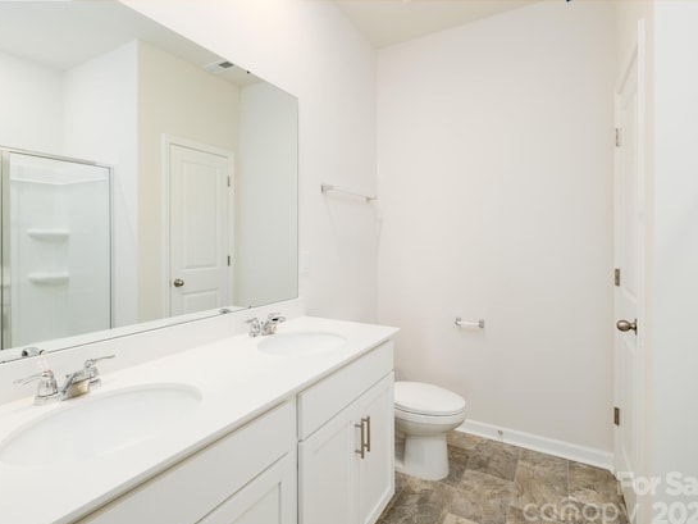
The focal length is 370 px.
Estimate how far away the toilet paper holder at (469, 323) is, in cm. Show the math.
Opposite edges: (453, 321), (485, 324)
True size: about 20.3 cm
Apparent size = sqrt((485 - 453)^2 + (324 - 321)^2) = 32 px
Distance = focal length * true size / apparent size = 370 * 20.3 / 32 = 234.7 cm
